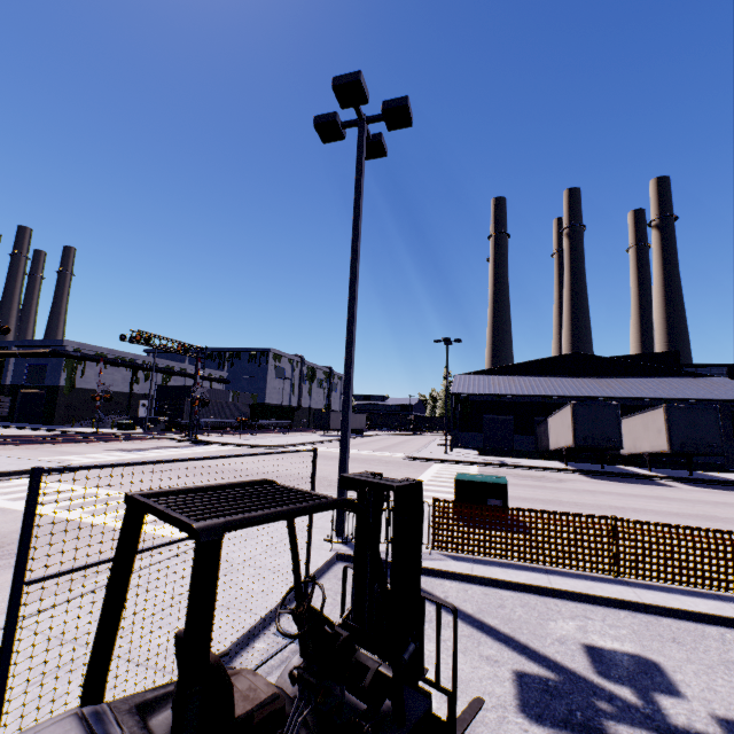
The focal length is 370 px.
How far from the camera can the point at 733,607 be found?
5535 mm

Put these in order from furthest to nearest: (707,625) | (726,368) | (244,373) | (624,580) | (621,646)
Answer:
1. (244,373)
2. (726,368)
3. (624,580)
4. (707,625)
5. (621,646)

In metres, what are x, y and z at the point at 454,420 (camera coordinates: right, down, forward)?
(9.52, 5.79, 39.81)

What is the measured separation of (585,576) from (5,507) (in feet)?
46.0

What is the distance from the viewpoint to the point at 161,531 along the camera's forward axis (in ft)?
28.0

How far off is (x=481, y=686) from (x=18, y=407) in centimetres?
6425

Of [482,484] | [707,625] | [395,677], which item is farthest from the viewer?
[482,484]

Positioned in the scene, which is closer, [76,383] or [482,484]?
[482,484]

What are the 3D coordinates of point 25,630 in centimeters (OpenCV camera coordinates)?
(-385, 297, 414)

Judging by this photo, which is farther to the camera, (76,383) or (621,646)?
(76,383)

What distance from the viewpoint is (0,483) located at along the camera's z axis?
12.8 meters

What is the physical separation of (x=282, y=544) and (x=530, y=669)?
476 cm

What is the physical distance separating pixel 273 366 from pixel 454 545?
69.8 meters

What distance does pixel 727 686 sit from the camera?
3986mm

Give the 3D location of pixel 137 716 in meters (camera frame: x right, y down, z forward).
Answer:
(-1.19, 1.80, 1.89)

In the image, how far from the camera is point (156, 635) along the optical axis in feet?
13.6

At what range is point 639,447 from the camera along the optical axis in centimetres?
2525

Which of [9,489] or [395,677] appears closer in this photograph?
[395,677]

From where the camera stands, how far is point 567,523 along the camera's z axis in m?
6.79

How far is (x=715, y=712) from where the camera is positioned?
142 inches

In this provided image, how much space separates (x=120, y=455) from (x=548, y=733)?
24.7m

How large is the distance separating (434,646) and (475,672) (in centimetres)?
58

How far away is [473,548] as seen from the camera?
7156 mm
